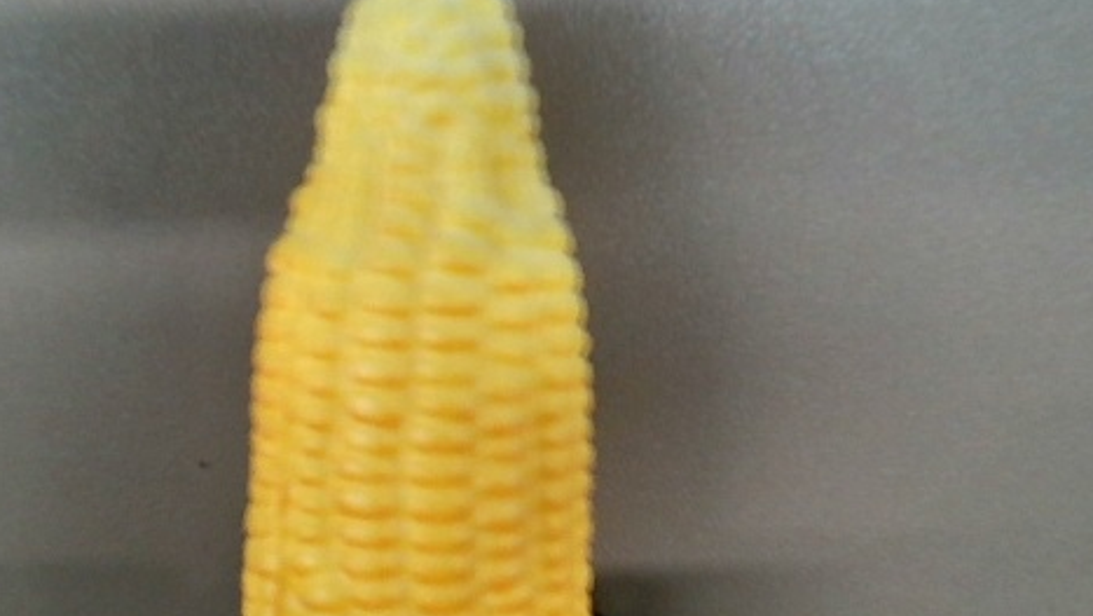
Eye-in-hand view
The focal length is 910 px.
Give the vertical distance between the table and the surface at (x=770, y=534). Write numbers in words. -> zero centimetres
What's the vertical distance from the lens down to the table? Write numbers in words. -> thirteen centimetres
